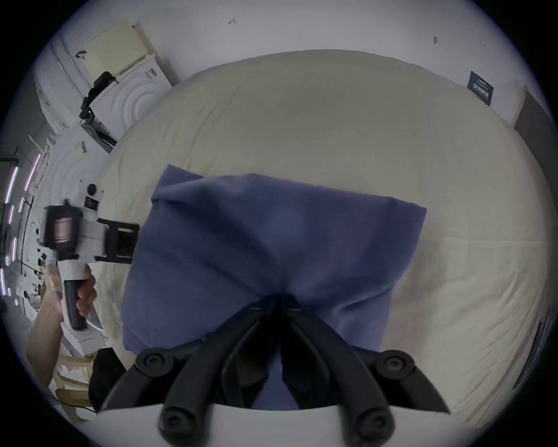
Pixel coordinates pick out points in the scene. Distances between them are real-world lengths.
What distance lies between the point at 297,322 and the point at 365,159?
0.507 ft

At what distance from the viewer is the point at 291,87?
239mm

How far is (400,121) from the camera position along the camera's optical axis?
6.13 inches

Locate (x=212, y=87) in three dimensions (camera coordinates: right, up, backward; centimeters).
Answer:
(-20.1, 41.0, -36.0)

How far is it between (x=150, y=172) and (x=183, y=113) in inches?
8.05

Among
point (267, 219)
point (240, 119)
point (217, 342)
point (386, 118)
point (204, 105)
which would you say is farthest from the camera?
point (204, 105)

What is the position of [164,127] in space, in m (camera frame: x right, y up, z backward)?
(-0.296, 0.248, -0.309)

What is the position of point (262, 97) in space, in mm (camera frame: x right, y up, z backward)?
(-30, 226, -239)

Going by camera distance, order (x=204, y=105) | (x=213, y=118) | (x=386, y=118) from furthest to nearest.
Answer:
1. (x=204, y=105)
2. (x=213, y=118)
3. (x=386, y=118)

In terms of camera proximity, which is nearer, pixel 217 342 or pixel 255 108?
pixel 217 342

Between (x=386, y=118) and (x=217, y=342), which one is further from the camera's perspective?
(x=386, y=118)

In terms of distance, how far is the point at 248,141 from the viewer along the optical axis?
18.8 centimetres

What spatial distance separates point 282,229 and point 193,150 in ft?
0.634

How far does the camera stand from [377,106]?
0.175 m

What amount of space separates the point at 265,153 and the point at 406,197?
15.1cm

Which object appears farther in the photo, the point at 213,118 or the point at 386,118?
the point at 213,118

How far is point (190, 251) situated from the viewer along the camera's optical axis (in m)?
0.138

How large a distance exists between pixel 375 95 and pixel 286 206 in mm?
262

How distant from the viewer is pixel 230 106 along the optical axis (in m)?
0.249

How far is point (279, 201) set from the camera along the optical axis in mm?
127

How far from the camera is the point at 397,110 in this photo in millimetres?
166

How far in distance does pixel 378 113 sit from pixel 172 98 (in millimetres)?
781

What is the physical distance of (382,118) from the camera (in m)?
0.163
